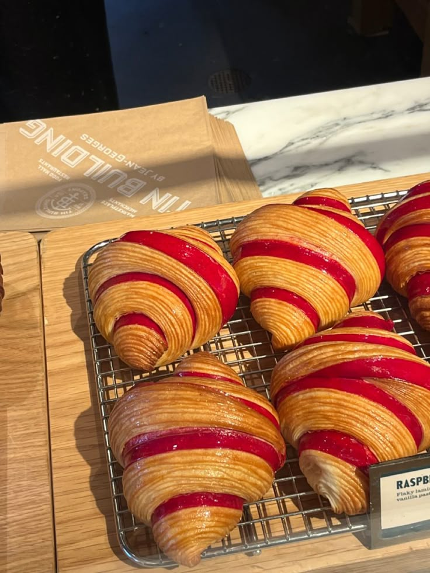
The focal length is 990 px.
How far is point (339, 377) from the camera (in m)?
0.68
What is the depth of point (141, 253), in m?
0.73
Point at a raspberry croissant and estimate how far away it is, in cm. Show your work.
Location: (194, 454)
Endpoints: (179, 562), (208, 354)
Span in pixels = sqrt((208 - 179)^2 + (562 - 354)^2) = 210 px
Actual span ≈ 14.0 cm
Depth = focal length * actual span / span in pixels = 990 * 14.0 / 210 = 66.0 cm
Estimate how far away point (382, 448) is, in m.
0.66
